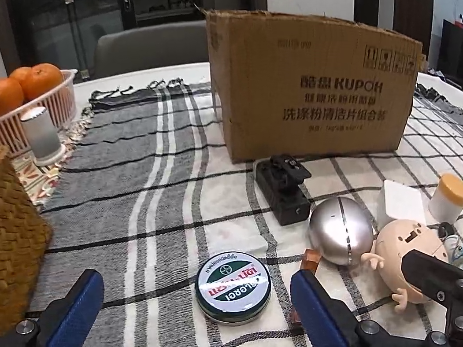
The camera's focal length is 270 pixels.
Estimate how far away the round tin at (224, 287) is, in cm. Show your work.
Actual size ~ 4.8 cm
Opposite edges: (194, 287), (271, 287)
Size in the image = 271 - 194 = 77 px
Depth = focal length * actual size / size in the image = 270 * 4.8 / 77 = 16.8 cm
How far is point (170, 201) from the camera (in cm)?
24.9
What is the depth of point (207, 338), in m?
0.153
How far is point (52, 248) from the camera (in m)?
0.216
